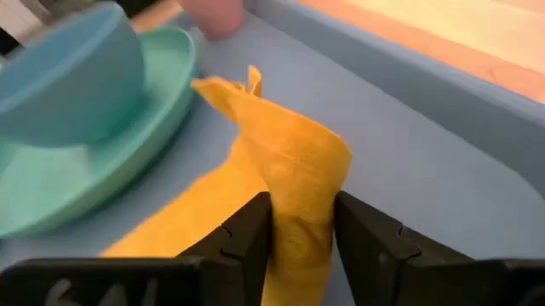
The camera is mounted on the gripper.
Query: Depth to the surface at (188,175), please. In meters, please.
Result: 0.200
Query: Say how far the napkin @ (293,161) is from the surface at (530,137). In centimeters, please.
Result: 10.6
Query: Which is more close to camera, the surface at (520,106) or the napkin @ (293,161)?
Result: napkin @ (293,161)
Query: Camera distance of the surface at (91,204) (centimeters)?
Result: 18.9
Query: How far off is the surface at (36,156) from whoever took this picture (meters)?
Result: 0.294
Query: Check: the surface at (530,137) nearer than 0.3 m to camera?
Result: yes
